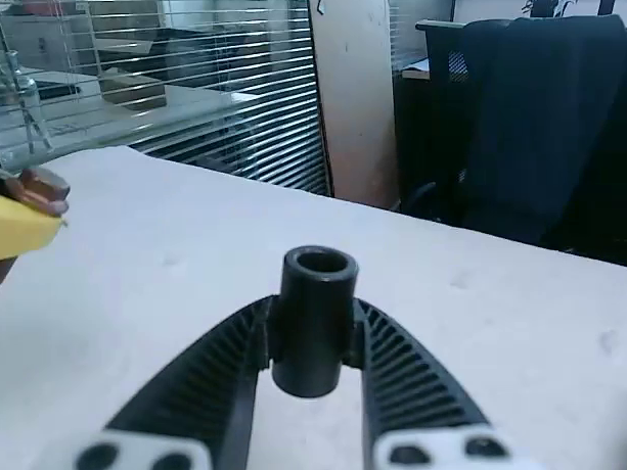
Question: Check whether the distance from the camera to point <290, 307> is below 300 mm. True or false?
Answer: True

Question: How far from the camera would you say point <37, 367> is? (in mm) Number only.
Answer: 316

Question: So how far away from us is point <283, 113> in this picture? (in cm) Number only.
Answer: 110.9

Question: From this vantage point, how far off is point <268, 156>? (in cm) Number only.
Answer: 108.3

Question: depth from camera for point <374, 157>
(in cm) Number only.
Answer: 135.3

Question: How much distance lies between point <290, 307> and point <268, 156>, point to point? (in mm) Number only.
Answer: 987

